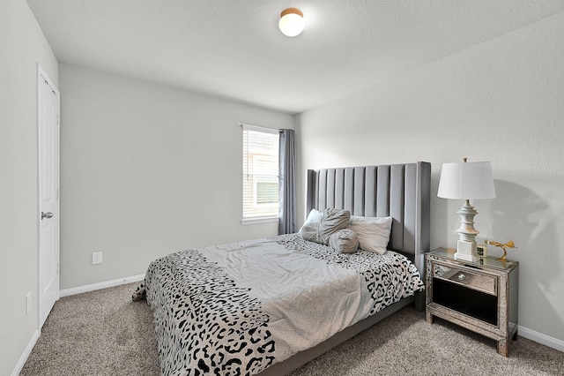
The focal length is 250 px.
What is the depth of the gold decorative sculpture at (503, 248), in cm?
205.1
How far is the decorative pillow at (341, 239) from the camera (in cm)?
258.8
